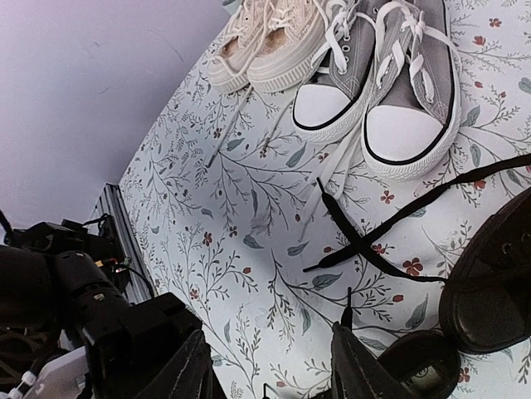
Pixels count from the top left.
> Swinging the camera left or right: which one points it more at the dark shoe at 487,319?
right
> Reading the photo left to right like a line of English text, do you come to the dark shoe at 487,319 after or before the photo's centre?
after
